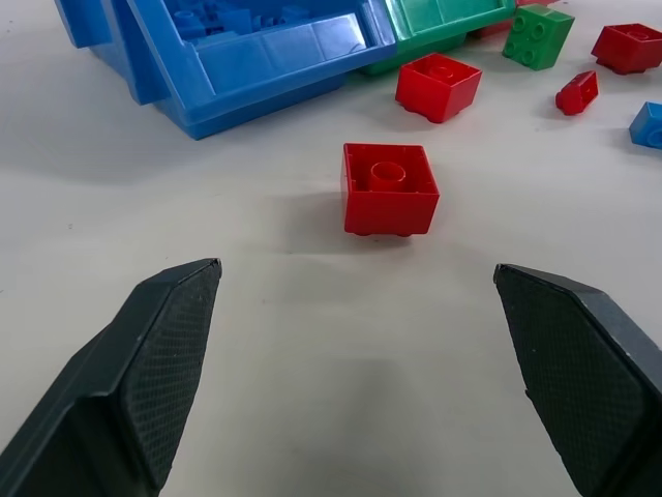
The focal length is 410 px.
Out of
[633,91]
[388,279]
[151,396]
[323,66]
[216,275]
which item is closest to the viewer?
[151,396]

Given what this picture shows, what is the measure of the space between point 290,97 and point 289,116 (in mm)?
10

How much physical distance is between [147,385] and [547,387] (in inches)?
2.89

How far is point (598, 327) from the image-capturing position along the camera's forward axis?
0.221ft

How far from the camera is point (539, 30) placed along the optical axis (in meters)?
0.27

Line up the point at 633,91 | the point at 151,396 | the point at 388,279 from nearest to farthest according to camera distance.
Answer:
the point at 151,396 < the point at 388,279 < the point at 633,91

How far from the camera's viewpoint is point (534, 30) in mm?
270

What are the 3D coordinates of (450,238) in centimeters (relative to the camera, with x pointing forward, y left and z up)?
(16.1, -4.8, 0.5)

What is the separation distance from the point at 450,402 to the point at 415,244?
0.209 ft

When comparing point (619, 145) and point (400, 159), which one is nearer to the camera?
point (400, 159)

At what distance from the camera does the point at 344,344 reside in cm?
12.5

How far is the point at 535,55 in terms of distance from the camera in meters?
0.28

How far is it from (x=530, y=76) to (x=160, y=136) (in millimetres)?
237

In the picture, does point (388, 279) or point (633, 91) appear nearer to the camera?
point (388, 279)

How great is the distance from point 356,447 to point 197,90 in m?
0.14

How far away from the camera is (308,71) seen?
0.19 metres

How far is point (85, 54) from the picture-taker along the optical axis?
0.26 meters

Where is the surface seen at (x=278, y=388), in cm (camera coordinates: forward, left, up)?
(11.2, 1.4, -3.8)

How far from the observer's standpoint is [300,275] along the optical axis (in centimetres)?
14.4

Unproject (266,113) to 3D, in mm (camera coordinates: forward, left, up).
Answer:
(220, 34, 74)

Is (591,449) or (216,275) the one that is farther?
(216,275)

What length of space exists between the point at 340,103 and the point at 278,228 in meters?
0.11

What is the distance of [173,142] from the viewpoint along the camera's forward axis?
0.20 meters
